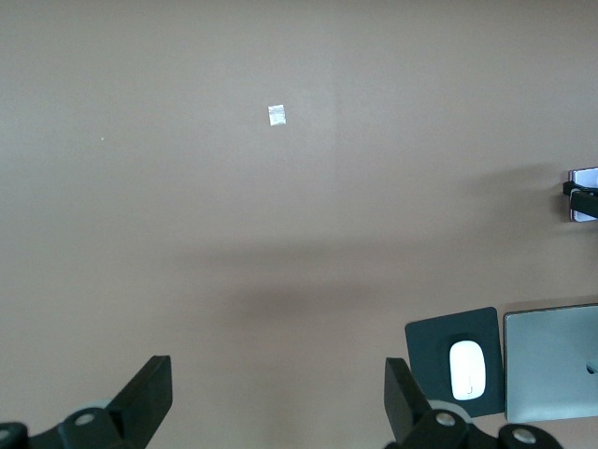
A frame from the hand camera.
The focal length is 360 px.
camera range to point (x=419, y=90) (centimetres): 56.1
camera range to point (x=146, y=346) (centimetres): 63.1
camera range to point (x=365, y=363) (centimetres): 63.9
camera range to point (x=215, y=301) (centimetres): 61.8
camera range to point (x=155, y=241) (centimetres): 60.0
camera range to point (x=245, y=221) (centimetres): 59.5
